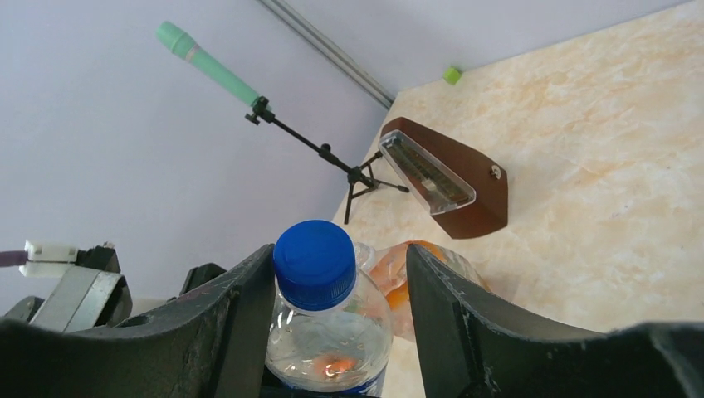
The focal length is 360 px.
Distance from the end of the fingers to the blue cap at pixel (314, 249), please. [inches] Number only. 1.0
